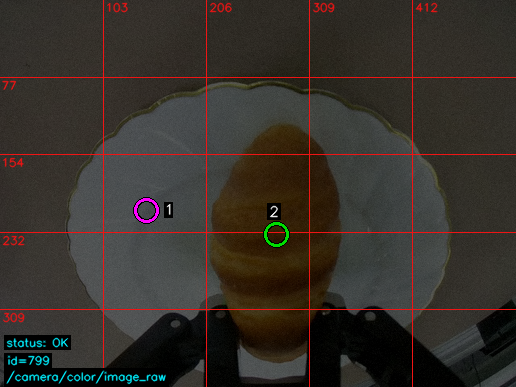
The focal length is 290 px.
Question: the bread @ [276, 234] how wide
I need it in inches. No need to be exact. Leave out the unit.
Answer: 2

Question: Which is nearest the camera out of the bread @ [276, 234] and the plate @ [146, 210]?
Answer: bread

